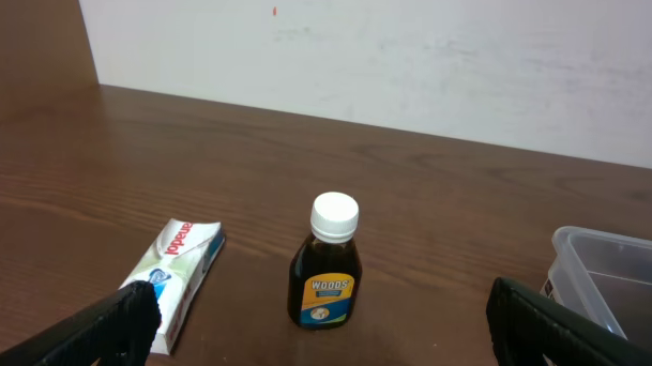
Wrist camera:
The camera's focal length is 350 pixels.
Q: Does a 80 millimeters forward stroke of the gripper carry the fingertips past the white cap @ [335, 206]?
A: no
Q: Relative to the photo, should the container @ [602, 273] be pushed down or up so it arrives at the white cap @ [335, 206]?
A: up
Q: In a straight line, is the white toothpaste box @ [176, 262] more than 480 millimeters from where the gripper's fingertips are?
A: no
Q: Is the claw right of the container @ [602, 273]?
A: no
